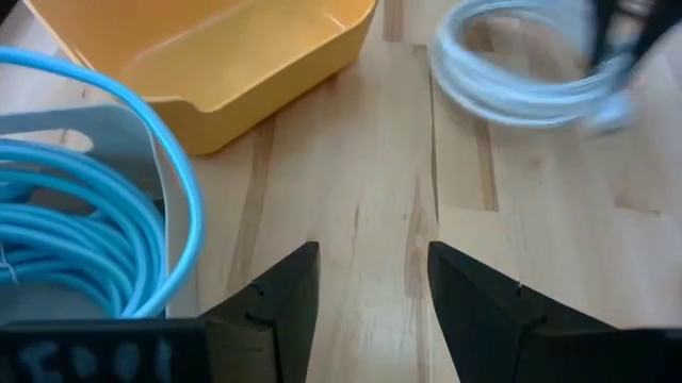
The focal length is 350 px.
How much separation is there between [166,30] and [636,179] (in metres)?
0.401

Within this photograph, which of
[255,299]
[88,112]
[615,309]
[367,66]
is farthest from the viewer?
[367,66]

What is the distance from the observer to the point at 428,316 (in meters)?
0.217

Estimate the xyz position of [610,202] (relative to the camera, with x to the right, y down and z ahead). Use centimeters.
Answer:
(20.0, 0.6, 25.7)

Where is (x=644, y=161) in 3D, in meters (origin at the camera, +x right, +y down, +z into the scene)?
(0.241, -0.027, 0.274)

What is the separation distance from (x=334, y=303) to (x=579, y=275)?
6.58 inches

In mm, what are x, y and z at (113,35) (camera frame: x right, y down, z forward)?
(-177, -122, 262)

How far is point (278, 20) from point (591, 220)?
0.308 metres

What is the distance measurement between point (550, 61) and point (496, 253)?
0.671 ft

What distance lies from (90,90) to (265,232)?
19.5 cm

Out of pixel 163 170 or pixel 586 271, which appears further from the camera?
pixel 586 271

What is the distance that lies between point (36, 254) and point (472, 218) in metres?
0.264

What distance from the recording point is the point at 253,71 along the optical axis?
0.954 feet

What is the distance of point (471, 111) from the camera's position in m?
0.281

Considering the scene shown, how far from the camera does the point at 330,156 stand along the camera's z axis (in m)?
0.265

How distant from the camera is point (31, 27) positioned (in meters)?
0.308

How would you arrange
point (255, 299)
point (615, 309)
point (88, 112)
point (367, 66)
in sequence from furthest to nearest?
point (367, 66)
point (615, 309)
point (88, 112)
point (255, 299)

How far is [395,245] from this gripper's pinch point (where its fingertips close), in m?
0.131

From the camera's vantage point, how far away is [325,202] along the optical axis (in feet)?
0.816

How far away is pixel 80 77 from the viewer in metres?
0.153

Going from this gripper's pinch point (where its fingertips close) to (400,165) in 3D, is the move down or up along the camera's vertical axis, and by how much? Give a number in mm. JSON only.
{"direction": "up", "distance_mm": 41}

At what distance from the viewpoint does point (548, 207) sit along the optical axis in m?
0.253

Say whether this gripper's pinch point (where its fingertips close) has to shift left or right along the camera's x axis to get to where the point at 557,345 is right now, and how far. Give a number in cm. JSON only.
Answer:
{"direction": "right", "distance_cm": 2.1}

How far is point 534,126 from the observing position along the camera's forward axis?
11.10 inches

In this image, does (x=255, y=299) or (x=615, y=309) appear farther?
(x=615, y=309)

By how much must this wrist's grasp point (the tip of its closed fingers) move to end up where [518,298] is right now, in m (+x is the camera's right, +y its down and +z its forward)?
(0.025, 0.002, -0.041)

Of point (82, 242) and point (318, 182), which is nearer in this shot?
point (82, 242)
